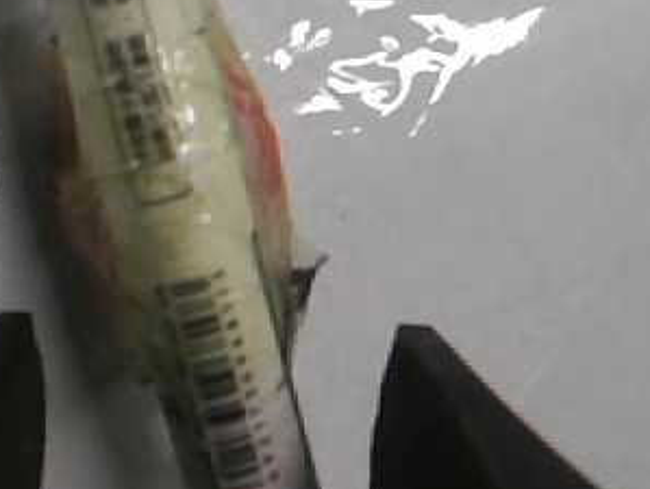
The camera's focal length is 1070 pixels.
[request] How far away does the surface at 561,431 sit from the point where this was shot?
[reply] 0.171 m
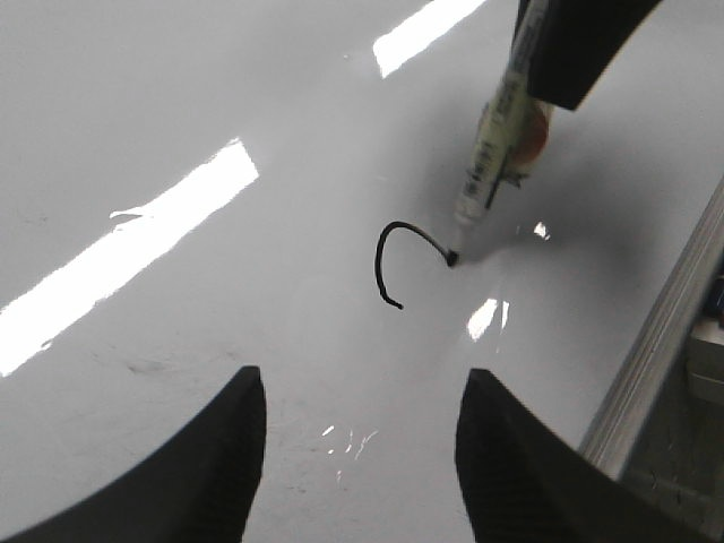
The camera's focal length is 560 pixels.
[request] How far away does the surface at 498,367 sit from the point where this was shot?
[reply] 0.228 m
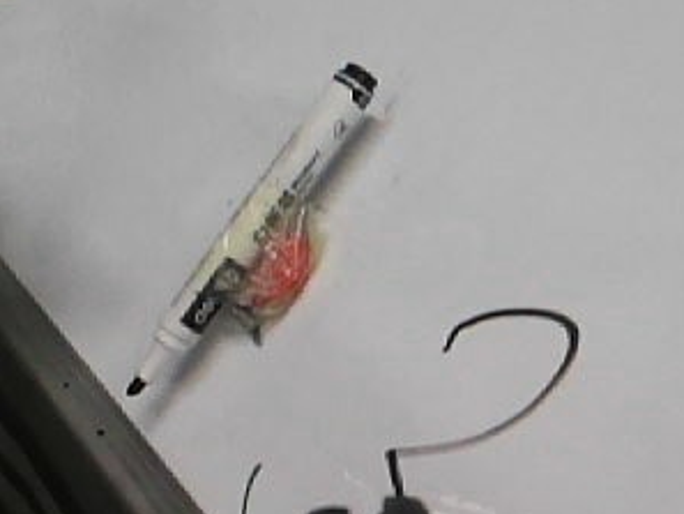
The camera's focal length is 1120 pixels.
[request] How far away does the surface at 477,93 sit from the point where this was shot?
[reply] 0.383 m
